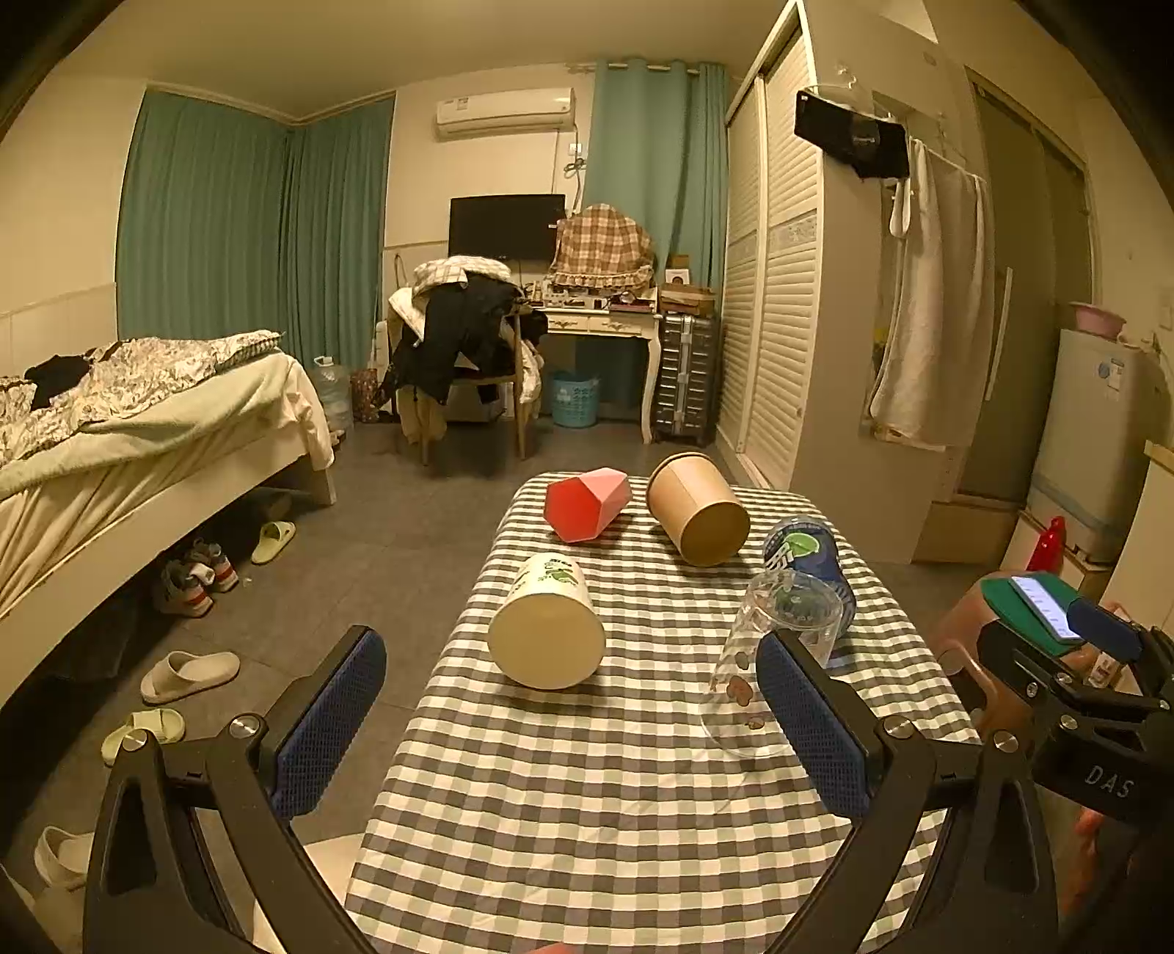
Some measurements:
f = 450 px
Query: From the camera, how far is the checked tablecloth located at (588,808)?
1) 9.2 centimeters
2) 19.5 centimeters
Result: 2) 19.5 centimeters
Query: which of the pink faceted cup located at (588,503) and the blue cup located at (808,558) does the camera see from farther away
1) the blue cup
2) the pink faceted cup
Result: 2) the pink faceted cup
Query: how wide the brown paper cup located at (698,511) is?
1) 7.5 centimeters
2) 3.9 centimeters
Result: 1) 7.5 centimeters
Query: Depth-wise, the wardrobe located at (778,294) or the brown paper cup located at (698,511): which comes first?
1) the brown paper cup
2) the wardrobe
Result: 1) the brown paper cup
